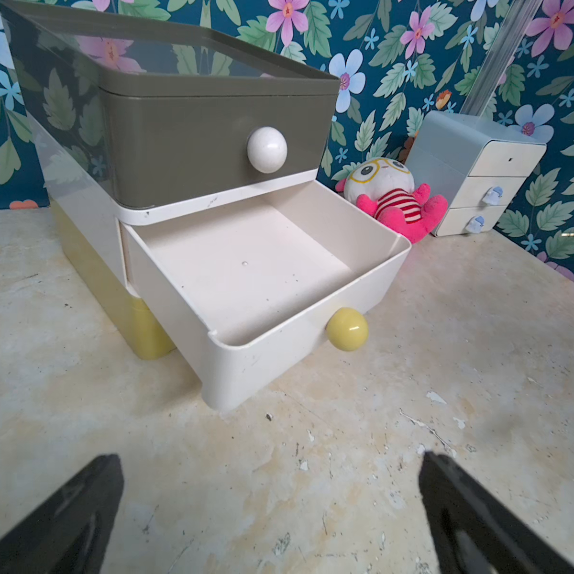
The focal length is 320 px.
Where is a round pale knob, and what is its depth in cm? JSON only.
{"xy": [347, 327], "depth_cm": 22.2}
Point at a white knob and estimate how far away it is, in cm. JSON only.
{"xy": [268, 150], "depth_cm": 22.6}
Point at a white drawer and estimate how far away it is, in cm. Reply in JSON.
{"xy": [469, 198], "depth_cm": 55.7}
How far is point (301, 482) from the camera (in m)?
0.247
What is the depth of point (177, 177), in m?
0.205
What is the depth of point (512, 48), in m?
0.635
